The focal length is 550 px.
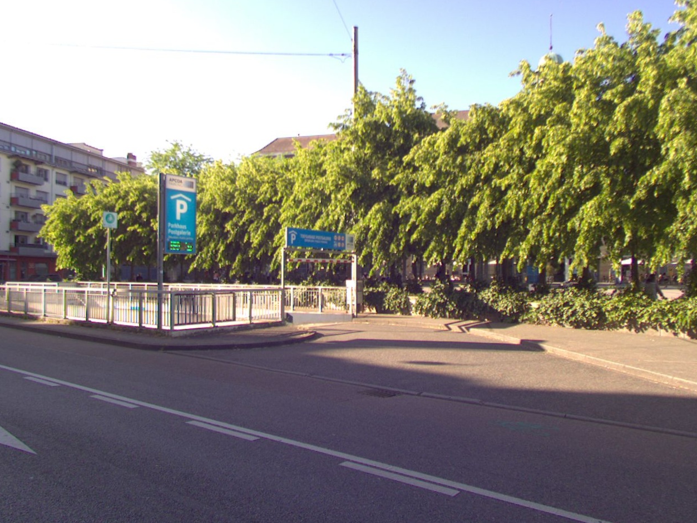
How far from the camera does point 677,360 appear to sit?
10.0 metres

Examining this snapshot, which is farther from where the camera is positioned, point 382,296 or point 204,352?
point 382,296

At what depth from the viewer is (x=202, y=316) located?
13.8m

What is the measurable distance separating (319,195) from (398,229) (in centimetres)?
408

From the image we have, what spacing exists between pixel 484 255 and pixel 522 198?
77.5 inches

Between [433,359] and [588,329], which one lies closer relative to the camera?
[433,359]

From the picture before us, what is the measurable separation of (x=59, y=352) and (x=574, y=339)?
36.6ft

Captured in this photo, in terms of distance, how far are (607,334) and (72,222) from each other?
3057 cm

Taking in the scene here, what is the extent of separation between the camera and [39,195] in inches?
2611

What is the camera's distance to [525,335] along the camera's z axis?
13.6 m

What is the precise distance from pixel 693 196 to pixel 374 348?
7.79 metres

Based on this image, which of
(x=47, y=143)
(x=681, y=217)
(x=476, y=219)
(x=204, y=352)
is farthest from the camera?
(x=47, y=143)

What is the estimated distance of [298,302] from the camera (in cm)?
2095

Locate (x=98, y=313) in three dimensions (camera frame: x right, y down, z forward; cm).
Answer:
(-699, 141, 1501)

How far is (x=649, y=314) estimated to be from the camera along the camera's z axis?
13.5 meters

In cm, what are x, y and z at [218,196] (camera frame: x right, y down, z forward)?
(-675, -328, 2826)

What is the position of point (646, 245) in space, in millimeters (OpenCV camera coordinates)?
(7250, -387, 14273)

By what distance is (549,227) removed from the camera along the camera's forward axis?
14920 mm

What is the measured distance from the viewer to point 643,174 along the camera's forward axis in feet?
43.6

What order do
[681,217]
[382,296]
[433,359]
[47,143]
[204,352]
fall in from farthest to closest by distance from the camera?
[47,143]
[382,296]
[681,217]
[204,352]
[433,359]

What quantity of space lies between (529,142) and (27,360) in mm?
13285

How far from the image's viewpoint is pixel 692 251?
12.7 metres

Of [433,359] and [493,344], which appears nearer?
[433,359]
